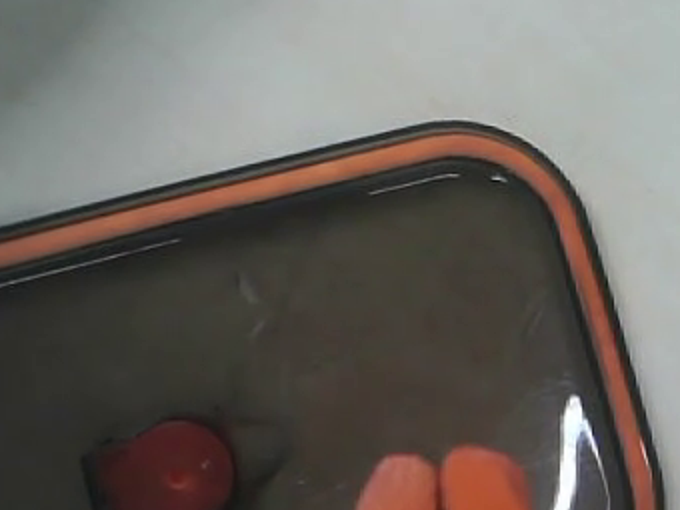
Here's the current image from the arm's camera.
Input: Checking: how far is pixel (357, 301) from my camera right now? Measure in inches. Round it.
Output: Approximately 11 inches
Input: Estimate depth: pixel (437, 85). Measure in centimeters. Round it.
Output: Approximately 29 centimeters
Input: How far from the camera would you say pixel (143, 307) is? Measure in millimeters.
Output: Approximately 283 millimeters
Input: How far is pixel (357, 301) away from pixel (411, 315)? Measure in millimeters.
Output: Approximately 16 millimeters
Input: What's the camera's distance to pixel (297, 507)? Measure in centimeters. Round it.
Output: Approximately 28 centimeters
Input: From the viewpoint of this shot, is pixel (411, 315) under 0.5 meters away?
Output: Yes
